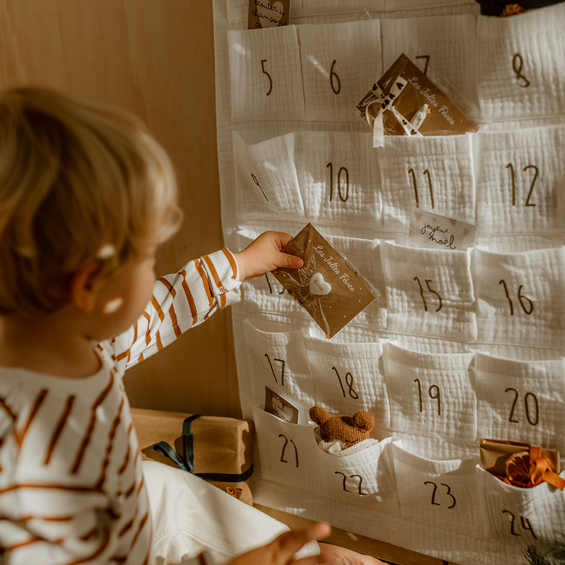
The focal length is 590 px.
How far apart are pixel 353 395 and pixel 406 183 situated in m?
0.35

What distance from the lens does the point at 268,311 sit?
101cm

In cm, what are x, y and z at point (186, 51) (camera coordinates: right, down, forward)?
(-16, -39, 101)

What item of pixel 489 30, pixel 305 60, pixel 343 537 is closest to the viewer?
pixel 489 30

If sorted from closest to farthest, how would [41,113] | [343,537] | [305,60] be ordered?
[41,113], [305,60], [343,537]

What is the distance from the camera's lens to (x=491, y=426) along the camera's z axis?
2.82ft

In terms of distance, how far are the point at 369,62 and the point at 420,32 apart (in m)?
0.08

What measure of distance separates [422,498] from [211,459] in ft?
1.28

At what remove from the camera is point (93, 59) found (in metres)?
1.10

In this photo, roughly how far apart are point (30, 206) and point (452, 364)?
0.61 metres

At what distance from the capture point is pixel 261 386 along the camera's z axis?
1.06m

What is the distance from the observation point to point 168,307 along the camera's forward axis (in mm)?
888

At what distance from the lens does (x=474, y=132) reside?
0.78 m

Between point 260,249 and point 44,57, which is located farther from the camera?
point 44,57

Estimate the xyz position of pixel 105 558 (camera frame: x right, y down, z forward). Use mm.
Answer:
(-174, 270, 573)

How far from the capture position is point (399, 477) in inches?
37.3

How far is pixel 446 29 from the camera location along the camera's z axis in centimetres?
77

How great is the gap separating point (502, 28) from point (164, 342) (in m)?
0.63

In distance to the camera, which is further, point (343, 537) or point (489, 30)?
point (343, 537)

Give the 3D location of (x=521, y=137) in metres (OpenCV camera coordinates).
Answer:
(0.30, -0.18, 0.75)

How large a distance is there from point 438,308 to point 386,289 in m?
0.08

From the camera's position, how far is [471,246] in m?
0.81

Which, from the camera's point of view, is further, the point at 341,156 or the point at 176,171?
the point at 176,171
